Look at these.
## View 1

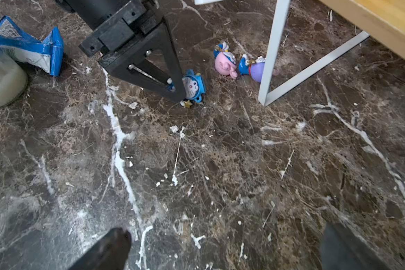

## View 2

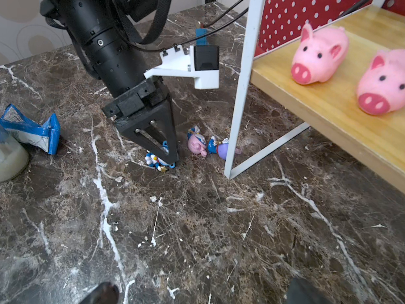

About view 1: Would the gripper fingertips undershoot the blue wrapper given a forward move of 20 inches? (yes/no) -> no
